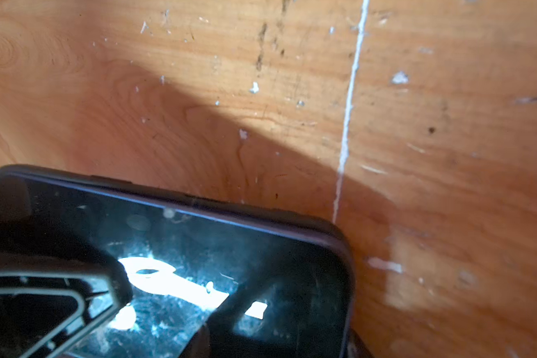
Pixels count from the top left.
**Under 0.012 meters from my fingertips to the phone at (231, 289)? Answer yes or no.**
No

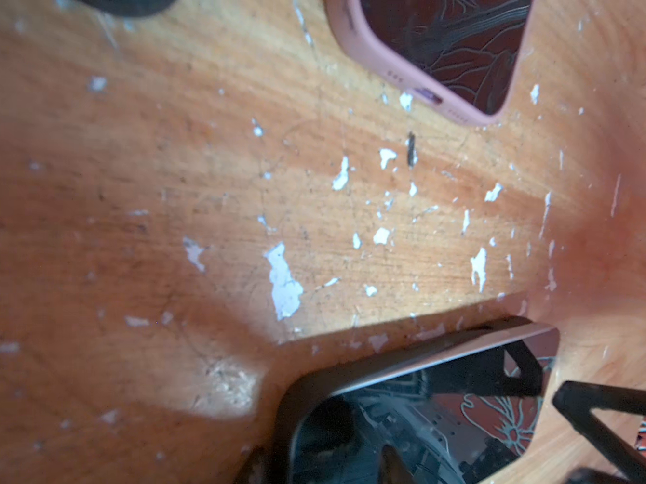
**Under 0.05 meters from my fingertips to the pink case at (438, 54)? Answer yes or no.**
No

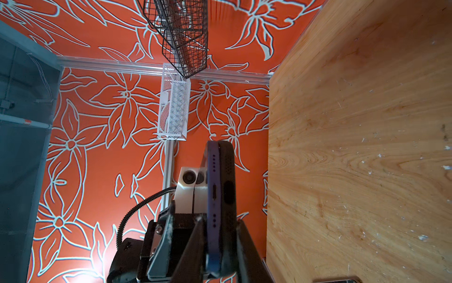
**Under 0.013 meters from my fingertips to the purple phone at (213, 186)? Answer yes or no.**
No

